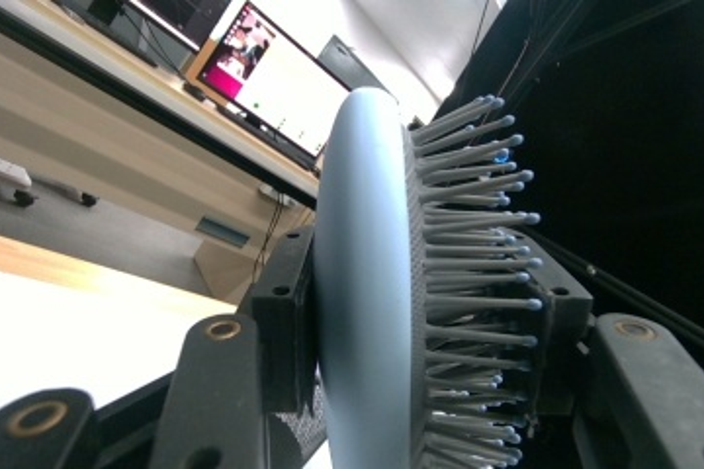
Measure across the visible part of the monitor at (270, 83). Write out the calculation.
True span ≈ 34.4 cm
Edge pixels: (250, 115), (297, 45)
Span in pixels = √((297 - 250)² + (115 - 45)²) = 84 px
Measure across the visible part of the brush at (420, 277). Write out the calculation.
True span ≈ 4.3 cm
Edge pixels: (316, 279), (531, 275)
Span in pixels = √((531 - 316)² + (279 - 275)²) = 215 px
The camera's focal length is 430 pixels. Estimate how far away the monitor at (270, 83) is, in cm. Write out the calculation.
Distance from the camera = focal length × true span / span in pixels = 430 × 34.4 / 84 = 176.1 cm
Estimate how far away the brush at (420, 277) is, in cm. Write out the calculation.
Distance from the camera = focal length × true span / span in pixels = 430 × 4.3 / 215 = 8.6 cm
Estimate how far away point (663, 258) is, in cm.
117.1
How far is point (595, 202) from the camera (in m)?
1.352
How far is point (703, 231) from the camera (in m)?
1.125
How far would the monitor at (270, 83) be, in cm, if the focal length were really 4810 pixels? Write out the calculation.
Distance from the camera = focal length × true span / span in pixels = 4810 × 34.4 / 84 = 1969.8 cm
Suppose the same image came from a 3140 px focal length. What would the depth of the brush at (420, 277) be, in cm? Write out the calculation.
Distance from the camera = focal length × true span / span in pixels = 3140 × 4.3 / 215 = 62.8 cm
